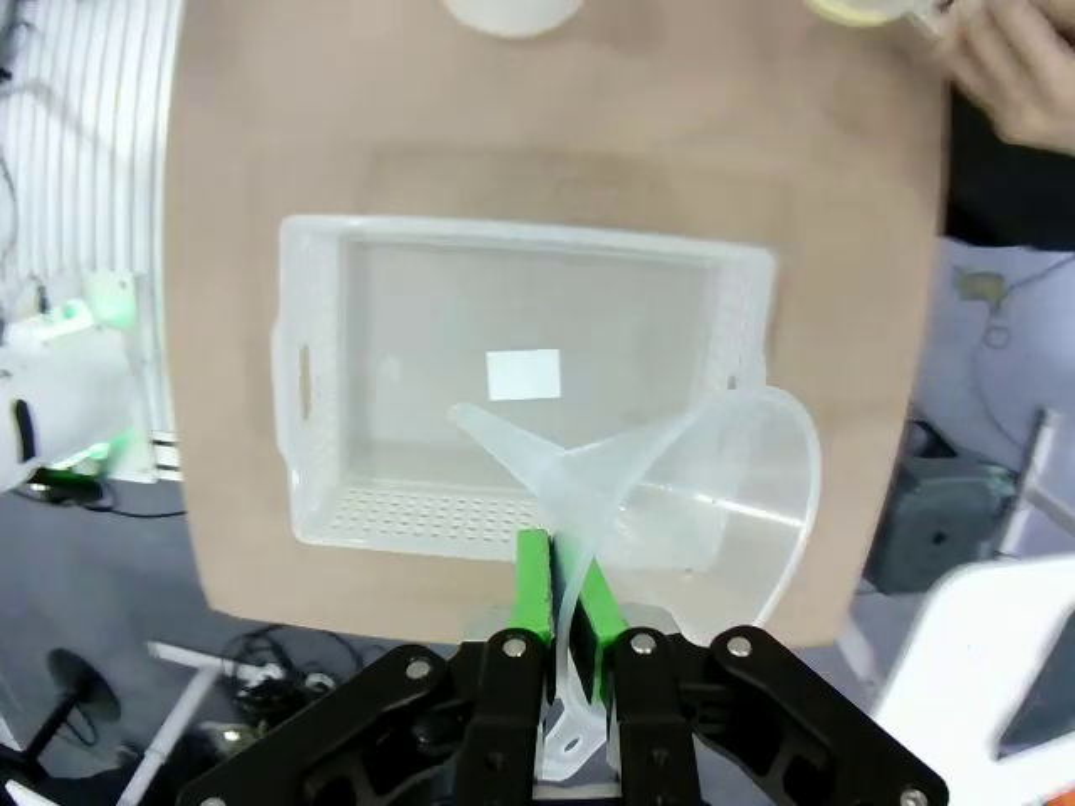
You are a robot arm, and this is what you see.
**Question:** If the funnel were pushed sideways toward the image's middle, would it go left or right?
**Answer:** left

**Question:** Camera's view: is leftward or rightward the way to push the funnel so it ends up touching the white slip?
**Answer:** leftward

